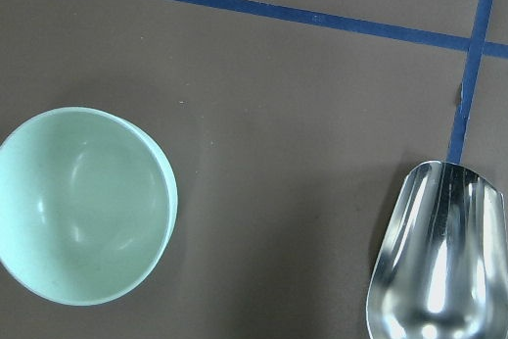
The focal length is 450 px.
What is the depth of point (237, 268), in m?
0.357
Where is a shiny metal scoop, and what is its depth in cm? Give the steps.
Location: (441, 265)
Edges: (379, 252), (506, 252)
Size in the image = 506 - 379 = 127 px
Actual size: about 9.1 cm
Distance from the camera = focal length * actual size / size in the image = 450 * 9.1 / 127 = 32.2 cm
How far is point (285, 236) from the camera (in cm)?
35.3
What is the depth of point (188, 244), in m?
0.361
